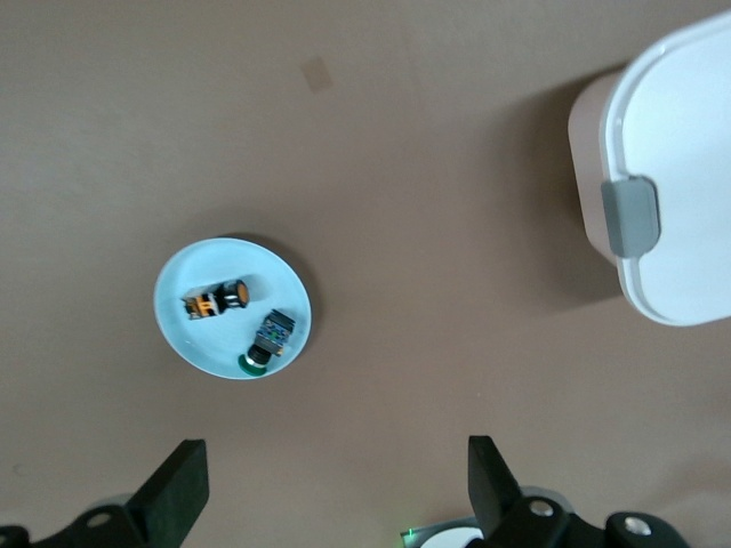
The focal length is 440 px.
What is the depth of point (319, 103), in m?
0.46
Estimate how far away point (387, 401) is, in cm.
59.1
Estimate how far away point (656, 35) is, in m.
0.43
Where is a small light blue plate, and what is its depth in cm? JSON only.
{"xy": [211, 343], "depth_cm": 55.9}
